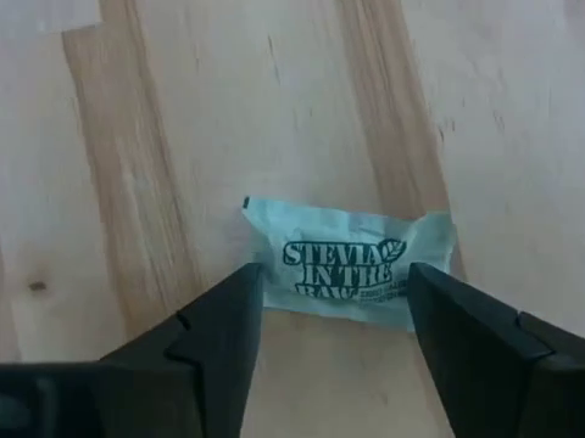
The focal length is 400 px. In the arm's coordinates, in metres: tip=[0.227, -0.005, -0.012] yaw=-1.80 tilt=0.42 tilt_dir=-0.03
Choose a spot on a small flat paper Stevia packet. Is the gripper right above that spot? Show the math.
Small flat paper Stevia packet: pixel (349, 268)
Where the gripper would land: (345, 284)
Offset right in the picture ≈ 0.001 m
Offset up in the picture ≈ 0.005 m
Picture right, in the arm's axes = (cos(yaw), sin(yaw)) = (cos(-1.80), sin(-1.80)) = (-0.227, -0.974)
Picture up, in the arm's axes = (-sin(yaw), cos(yaw)) = (0.974, -0.227)
Move = offset right × picture right + offset up × picture up = 0.001 × (-0.227, -0.974) + 0.005 × (0.974, -0.227) = (0.005, -0.002) m
Target = tip + move = (0.227, -0.005) + (0.005, -0.002) = (0.232, -0.007) m
Distance to move = √(0.005² + (-0.002)²) = 0.005 m
Lined up (within 0.02 m)? 0.005 < 0.02, so yes
